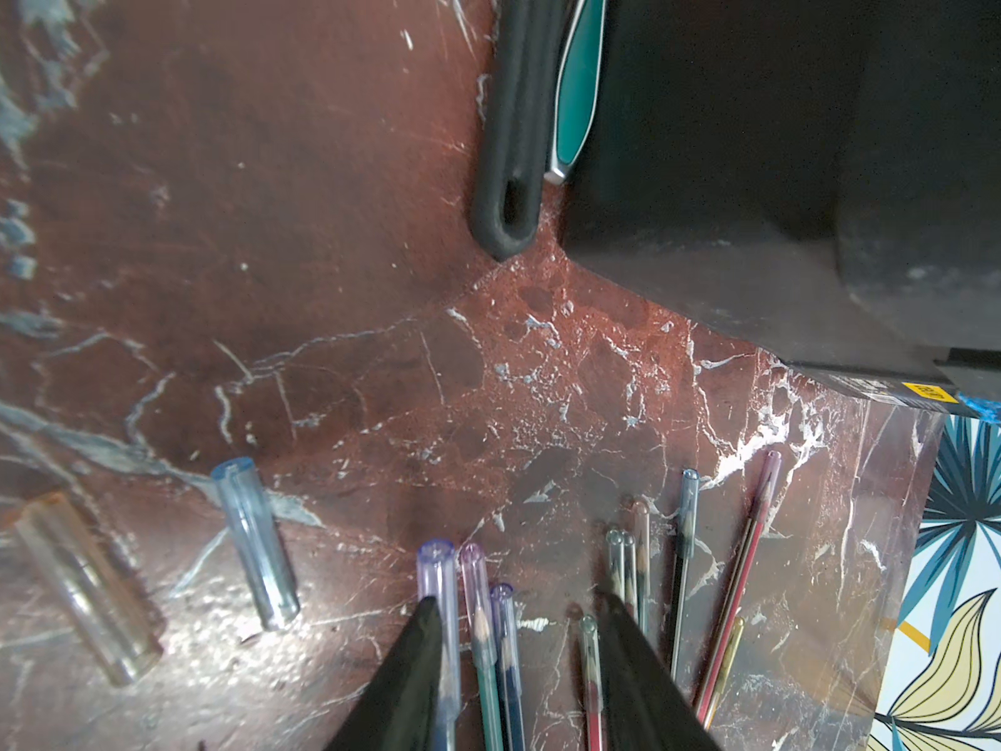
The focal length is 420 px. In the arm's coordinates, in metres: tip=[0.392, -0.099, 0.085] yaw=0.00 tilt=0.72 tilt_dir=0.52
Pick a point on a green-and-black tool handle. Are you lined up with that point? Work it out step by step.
Green-and-black tool handle: at (575, 84)
Where the gripper would land, going straight down: (406, 507)
Error right in the picture ≈ 0.063 m
Error up in the picture ≈ 0.139 m
Picture right, in the arm's axes = (cos(yaw), sin(yaw)) = (cos(0.00), sin(0.00)) = (1.000, 0.000)
Picture up, in the arm's axes = (-sin(yaw), cos(yaw)) = (0.000, 1.000)
Move = error right × picture right + error up × picture up = 0.063 × (1.000, 0.000) + 0.139 × (0.000, 1.000) = (0.063, 0.139) m
Target = tip + move = (0.392, -0.099) + (0.063, 0.139) = (0.455, 0.040) m
Distance to move = √(0.063² + 0.139²) = 0.153 m
Lined up (within 0.02 m)? 0.153 ≥ 0.02, so no
